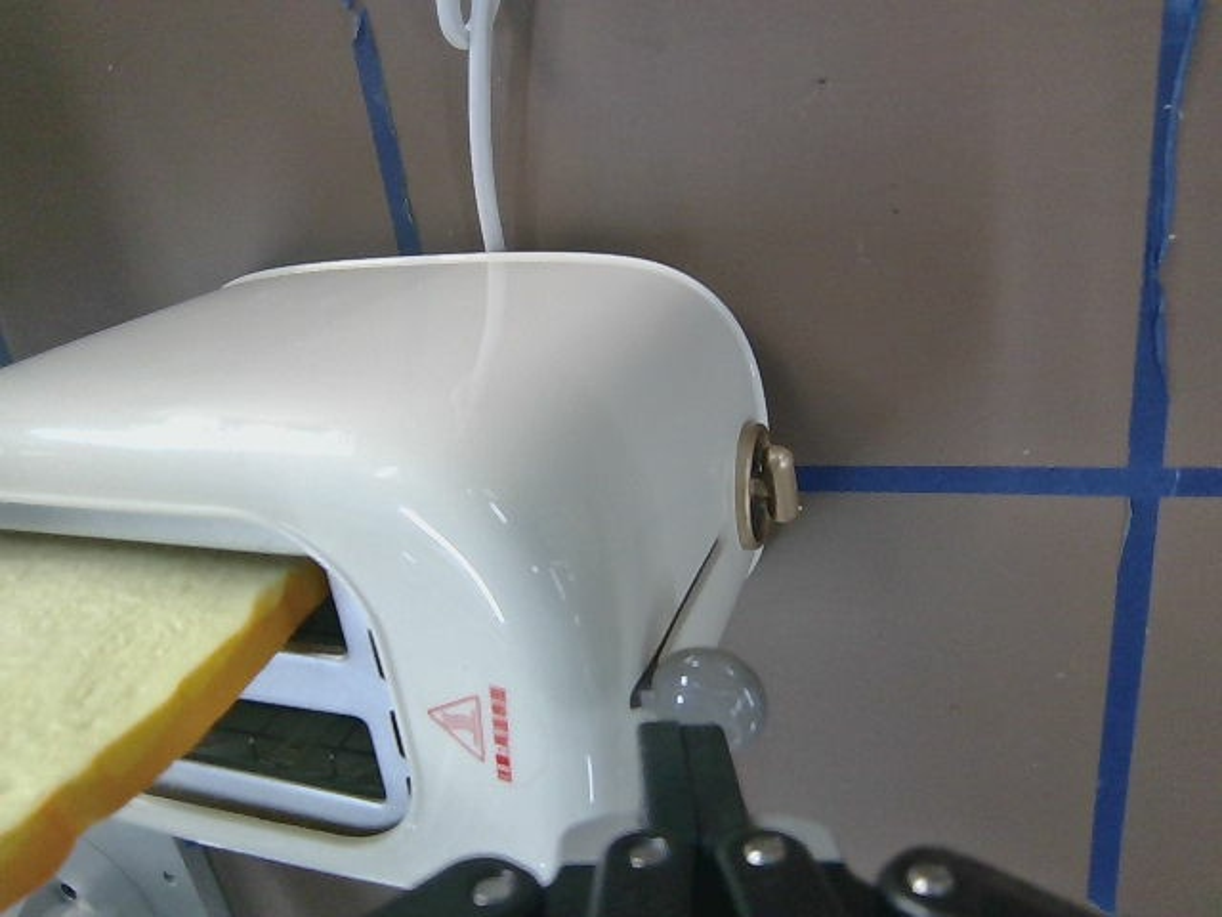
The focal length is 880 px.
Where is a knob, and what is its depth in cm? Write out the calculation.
Location: (701, 694)
Endpoints: (655, 674), (766, 710)
Apparent span = √((766 - 655)² + (710 - 674)²) = 117 px
Physical span ≈ 2.4 cm
Distance from the camera = focal length × physical span / apparent span = 880 × 2.4 / 117 = 18.1 cm
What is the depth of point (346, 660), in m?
0.190
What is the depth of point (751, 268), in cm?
28.7
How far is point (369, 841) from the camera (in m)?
0.210
